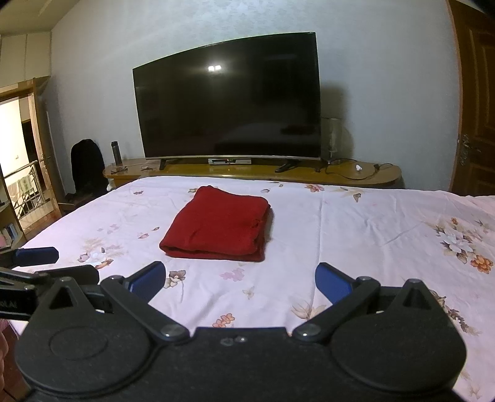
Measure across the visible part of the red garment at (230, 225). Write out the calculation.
Real size ≈ 21.5 cm
Edge pixels: (174, 219), (264, 229)
Size in pixels = √((264 - 174)² + (229 - 219)²) = 91 px
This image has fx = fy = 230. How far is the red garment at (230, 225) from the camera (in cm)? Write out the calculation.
Distance from the camera = focal length · real size / size in pixels = 230 · 21.5 / 91 = 54.3 cm
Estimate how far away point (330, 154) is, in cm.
122.9
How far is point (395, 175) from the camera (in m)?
1.06
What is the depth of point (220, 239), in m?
0.48
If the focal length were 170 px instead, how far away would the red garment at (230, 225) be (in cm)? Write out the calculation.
Distance from the camera = focal length · real size / size in pixels = 170 · 21.5 / 91 = 40.2 cm
